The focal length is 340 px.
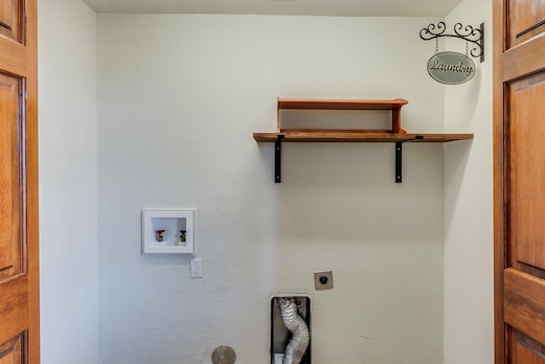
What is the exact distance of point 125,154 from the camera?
2.32m

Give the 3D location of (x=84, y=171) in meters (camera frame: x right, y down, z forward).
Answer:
(-1.18, -0.07, 2.17)

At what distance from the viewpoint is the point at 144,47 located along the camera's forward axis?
2.29 metres

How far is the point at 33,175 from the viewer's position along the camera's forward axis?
1.16 metres

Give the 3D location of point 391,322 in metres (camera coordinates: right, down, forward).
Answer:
(0.82, 0.96, 2.34)

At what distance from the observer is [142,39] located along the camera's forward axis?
89.9 inches

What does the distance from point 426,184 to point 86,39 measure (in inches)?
95.5

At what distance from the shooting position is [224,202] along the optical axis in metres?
2.33

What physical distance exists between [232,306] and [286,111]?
4.51ft

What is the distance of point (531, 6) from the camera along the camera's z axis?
3.32 ft

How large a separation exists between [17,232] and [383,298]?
2092mm

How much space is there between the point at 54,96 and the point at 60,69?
171 millimetres

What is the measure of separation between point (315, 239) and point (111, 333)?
1.51 m

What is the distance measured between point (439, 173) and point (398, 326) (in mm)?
1093

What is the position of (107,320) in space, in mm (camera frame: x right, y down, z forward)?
(-1112, 932, 2359)

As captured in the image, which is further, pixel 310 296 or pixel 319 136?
pixel 310 296

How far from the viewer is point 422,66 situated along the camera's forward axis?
89.4 inches

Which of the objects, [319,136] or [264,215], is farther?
[264,215]

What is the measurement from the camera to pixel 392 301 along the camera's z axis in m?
2.34

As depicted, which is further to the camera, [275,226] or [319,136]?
[275,226]

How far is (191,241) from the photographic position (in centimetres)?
229
